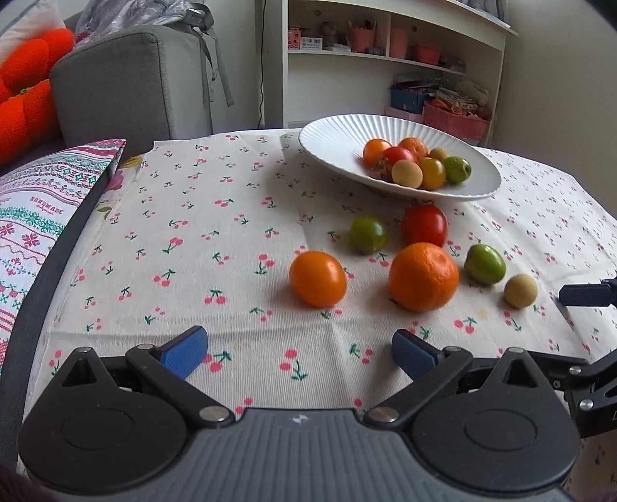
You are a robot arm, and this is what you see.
Which way would you flick the red tomato at column 424, row 224, left or right from the camera's view, to widen its gap to the pale yellow fruit at column 520, row 291?
A) left B) right
Answer: A
With pixel x increasing to the right, is the image centre's x minus the pale yellow fruit at column 520, row 291's x-coordinate positive or negative?
A) positive B) negative
Answer: B
If the left and right halves of the photo were swapped, would the red tomato at column 424, row 224 end up in the right half?
A) yes B) no
Answer: B
Relative to the green fruit at column 484, row 264, is the camera's pointing error a leftward one?
A) yes B) no
Answer: A
